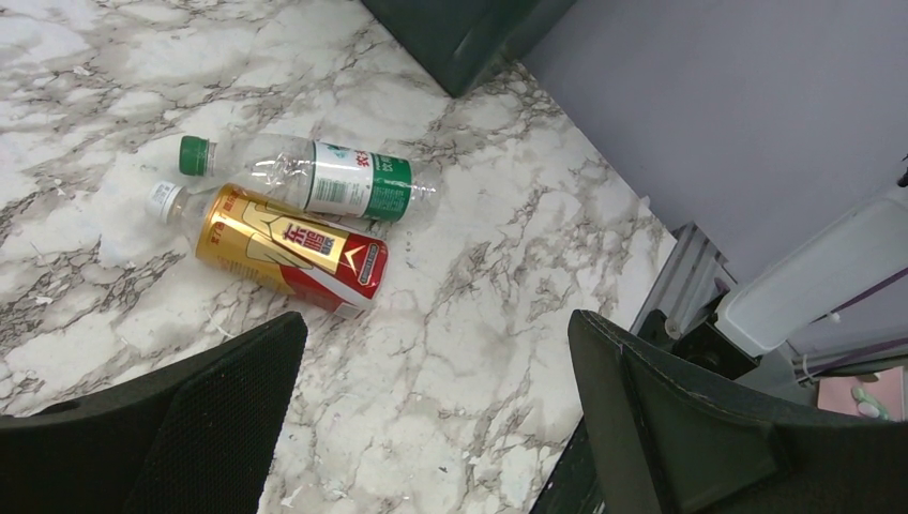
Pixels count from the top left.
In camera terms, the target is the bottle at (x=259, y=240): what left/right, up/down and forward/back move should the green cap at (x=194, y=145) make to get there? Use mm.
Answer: right 62 mm, then down 78 mm, then back 21 mm
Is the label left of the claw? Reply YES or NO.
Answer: YES
